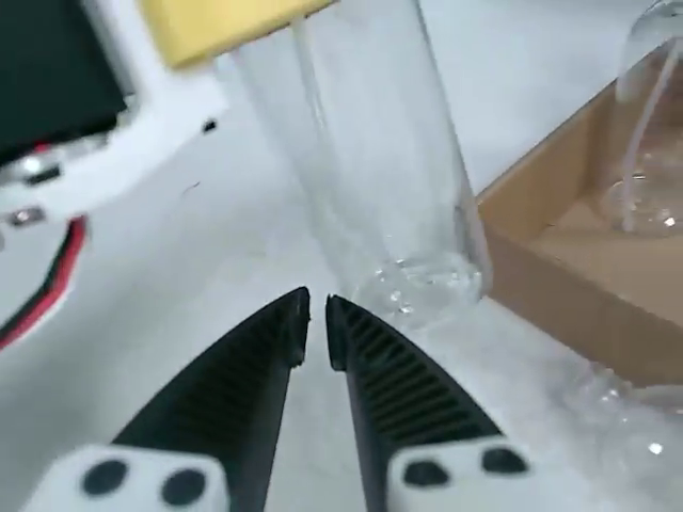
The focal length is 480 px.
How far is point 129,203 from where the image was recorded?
14.87 inches

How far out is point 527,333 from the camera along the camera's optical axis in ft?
0.697

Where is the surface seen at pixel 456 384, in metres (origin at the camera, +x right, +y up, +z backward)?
(0.022, -0.027, -0.101)

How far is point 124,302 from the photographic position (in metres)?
0.296

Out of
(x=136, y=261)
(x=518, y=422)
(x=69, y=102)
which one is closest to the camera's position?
(x=69, y=102)

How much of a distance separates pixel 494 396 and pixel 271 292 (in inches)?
5.21

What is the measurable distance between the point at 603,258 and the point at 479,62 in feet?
0.765

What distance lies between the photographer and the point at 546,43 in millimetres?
397

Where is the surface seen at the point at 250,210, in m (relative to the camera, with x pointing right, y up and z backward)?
(-0.070, 0.032, -0.331)

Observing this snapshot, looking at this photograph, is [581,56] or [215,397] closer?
[215,397]

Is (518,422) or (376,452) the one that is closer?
(376,452)

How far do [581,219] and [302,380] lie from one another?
16.8 centimetres

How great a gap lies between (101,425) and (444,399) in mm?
205

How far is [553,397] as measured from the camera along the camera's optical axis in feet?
0.626

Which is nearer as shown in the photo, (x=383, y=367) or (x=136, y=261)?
(x=383, y=367)

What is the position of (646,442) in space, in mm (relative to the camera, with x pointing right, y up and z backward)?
(104, -66, -170)

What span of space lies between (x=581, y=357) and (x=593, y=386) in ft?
0.044

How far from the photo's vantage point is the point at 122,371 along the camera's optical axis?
0.258 metres

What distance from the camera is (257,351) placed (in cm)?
11.1

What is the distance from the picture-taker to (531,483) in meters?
0.073

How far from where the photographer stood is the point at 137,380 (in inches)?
9.90

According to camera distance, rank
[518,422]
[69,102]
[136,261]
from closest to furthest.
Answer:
[69,102]
[518,422]
[136,261]

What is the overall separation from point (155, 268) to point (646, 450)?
0.278 metres
